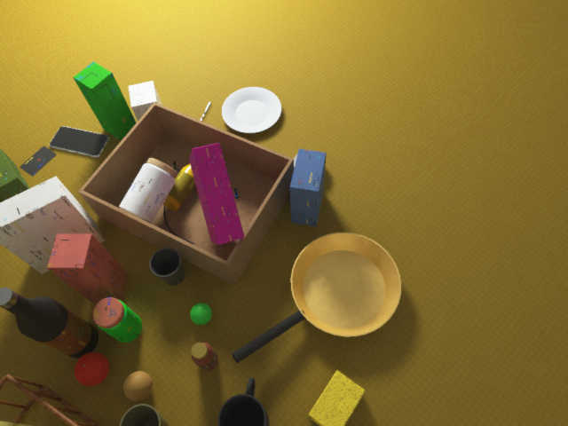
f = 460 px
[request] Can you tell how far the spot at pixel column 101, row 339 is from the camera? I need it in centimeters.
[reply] 99.9 cm
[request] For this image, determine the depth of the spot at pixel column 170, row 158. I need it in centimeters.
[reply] 122.4 cm
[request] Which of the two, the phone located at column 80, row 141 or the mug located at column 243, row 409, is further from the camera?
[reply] The phone
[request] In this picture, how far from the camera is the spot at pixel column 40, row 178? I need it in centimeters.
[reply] 121.0 cm
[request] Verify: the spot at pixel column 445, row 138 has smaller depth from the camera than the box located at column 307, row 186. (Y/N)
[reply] N
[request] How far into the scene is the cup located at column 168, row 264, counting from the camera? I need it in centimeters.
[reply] 105.7 cm
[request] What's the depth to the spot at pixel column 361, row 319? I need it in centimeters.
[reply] 99.8 cm
